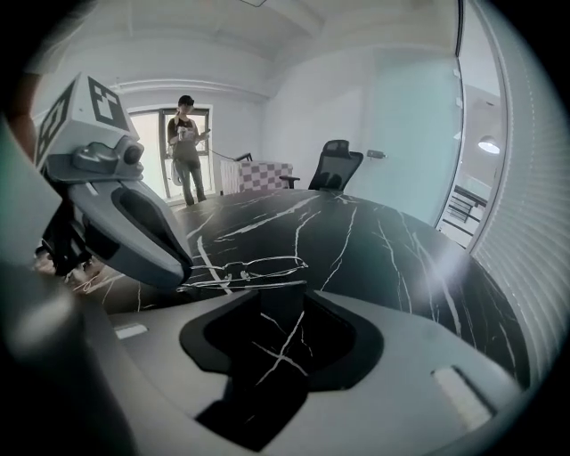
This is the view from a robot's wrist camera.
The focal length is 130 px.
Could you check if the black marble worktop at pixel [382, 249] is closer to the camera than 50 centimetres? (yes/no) yes
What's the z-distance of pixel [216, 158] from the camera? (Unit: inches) 92.6 inches
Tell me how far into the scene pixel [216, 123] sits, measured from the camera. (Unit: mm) 2029 millimetres
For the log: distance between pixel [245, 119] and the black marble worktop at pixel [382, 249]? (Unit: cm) 316.2 centimetres
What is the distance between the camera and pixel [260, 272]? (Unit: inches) 5.9 inches
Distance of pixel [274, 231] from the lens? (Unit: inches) 9.3 inches
